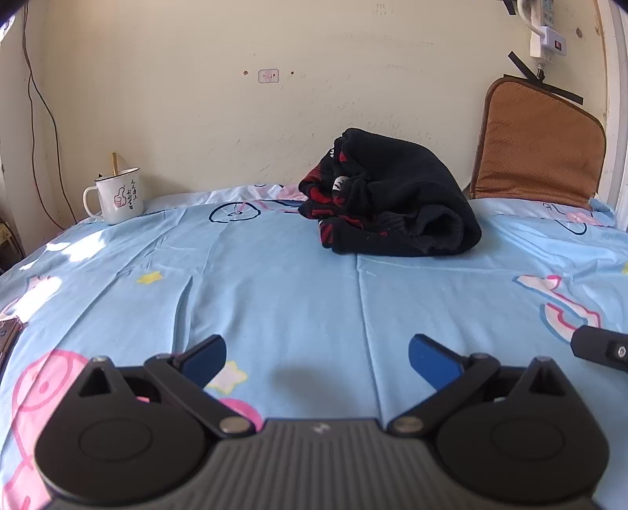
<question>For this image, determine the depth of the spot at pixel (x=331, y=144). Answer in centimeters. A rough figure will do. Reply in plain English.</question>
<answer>Measured from the camera, the spot at pixel (x=331, y=144) is 45 centimeters away.</answer>
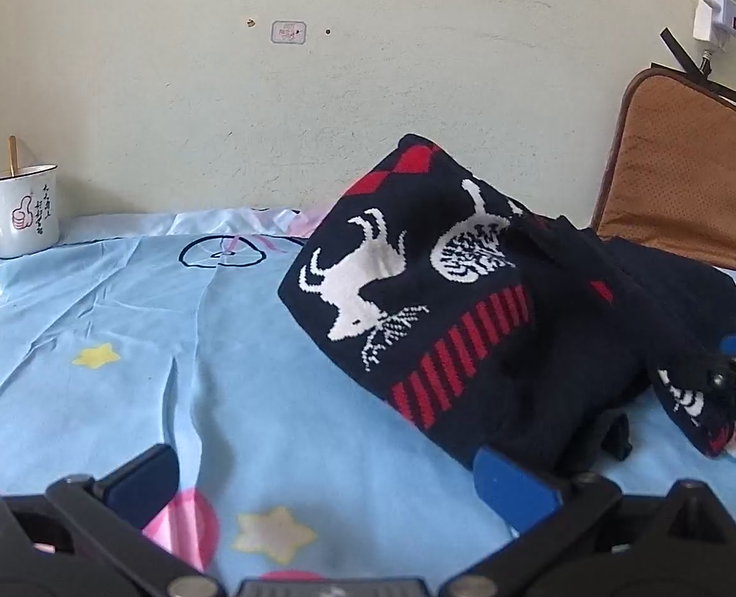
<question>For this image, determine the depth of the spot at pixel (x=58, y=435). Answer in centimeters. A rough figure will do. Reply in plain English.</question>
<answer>Measured from the camera, the spot at pixel (x=58, y=435) is 17 centimeters away.</answer>
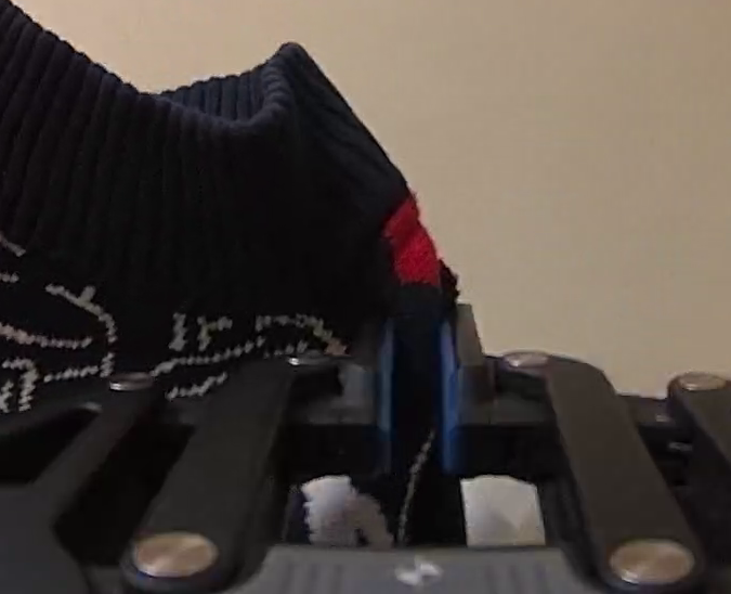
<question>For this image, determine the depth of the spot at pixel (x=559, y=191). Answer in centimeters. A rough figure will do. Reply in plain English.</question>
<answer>Measured from the camera, the spot at pixel (x=559, y=191) is 69 centimeters away.</answer>
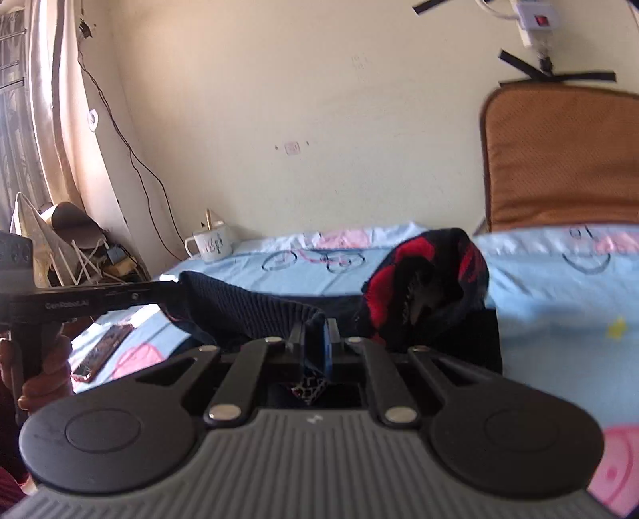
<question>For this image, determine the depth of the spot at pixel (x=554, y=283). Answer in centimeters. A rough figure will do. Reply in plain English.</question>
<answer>Measured from the camera, the spot at pixel (x=554, y=283) is 26 centimeters away.</answer>
